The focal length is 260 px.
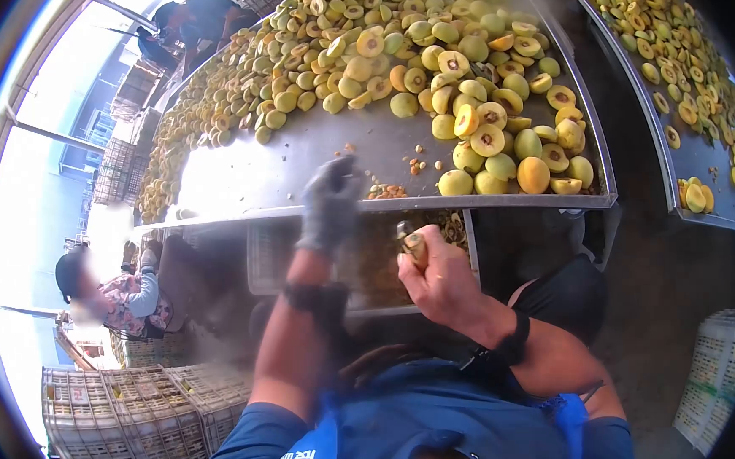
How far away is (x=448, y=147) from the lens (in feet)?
1.55

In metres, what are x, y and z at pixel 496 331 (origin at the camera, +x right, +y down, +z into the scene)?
(0.155, 0.122, 0.267)

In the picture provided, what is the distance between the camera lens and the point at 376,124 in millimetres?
553

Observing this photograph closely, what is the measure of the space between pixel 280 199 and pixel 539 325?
0.61 metres

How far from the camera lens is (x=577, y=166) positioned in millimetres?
339

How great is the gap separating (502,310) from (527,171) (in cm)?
23.0

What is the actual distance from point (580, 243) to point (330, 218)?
26.66 inches

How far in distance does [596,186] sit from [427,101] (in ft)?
1.23

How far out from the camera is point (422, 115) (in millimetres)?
516

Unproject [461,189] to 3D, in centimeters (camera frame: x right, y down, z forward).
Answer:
(17.1, -7.4, 44.7)

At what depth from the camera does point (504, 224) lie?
28.46 inches

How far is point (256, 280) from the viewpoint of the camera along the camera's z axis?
0.85m

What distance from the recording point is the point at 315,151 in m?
0.61

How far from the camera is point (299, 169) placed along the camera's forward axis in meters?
0.62

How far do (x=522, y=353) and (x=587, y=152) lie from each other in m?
0.40

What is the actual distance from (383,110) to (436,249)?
1.334ft

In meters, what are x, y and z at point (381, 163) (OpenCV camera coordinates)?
(0.027, -0.136, 0.526)

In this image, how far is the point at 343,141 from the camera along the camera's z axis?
57.4cm
